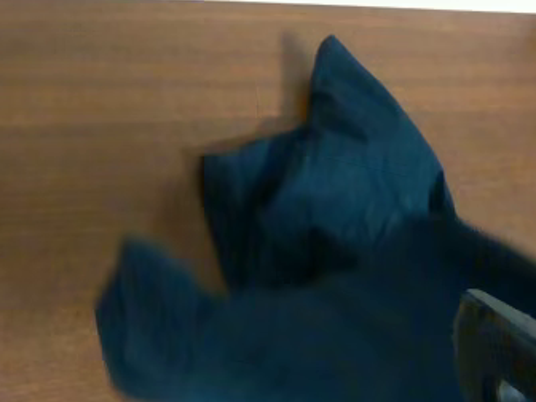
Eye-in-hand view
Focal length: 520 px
Question: After going 10 cm forward, am I still short of the navy cloth located at (x=351, y=256)?
A) Yes
B) No
Answer: A

Question: Left/right offset of the navy cloth located at (x=351, y=256) with respect to the end effector?
A) left 12 cm
B) right 12 cm
Answer: B

